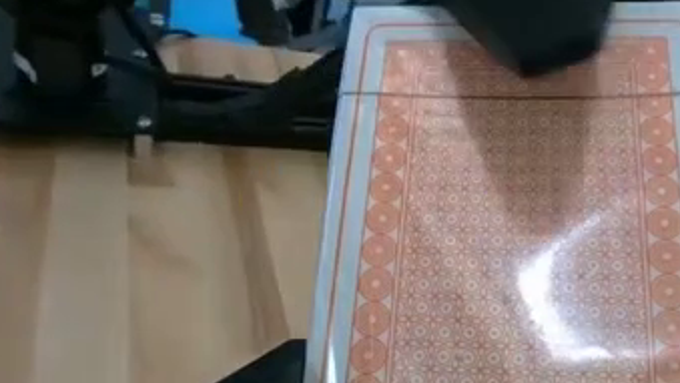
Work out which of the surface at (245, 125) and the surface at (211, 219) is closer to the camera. the surface at (211, 219)
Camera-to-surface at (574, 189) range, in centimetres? approximately 10 cm
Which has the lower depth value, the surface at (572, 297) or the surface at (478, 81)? the surface at (572, 297)
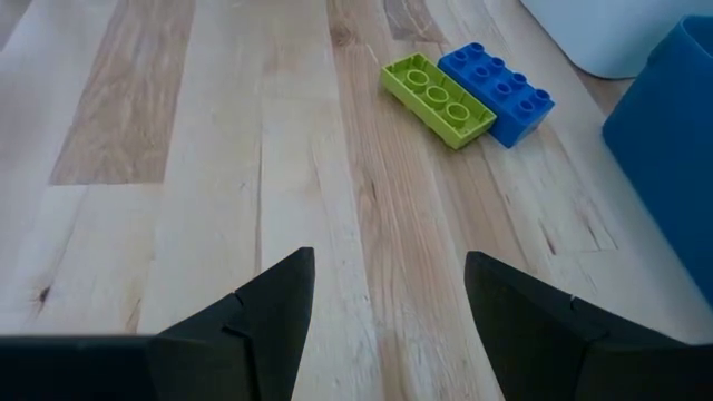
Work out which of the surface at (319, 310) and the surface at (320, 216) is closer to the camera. the surface at (319, 310)
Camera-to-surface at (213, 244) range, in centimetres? approximately 15 cm
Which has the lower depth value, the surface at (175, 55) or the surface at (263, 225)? the surface at (263, 225)
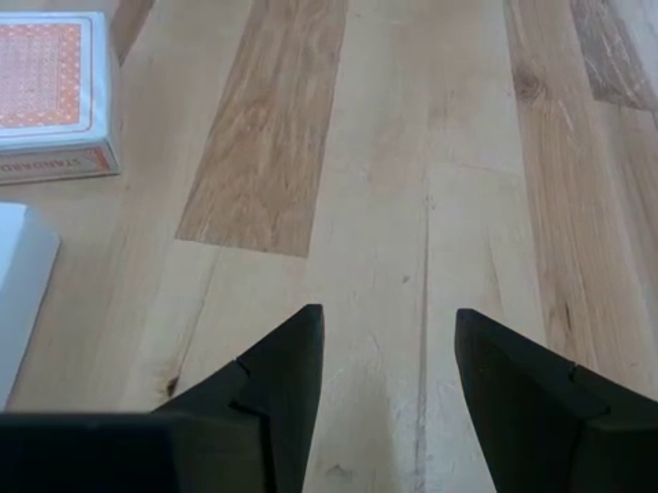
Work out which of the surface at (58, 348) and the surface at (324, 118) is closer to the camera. the surface at (58, 348)
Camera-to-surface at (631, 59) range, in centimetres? approximately 24 cm
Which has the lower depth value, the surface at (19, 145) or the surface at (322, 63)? the surface at (19, 145)
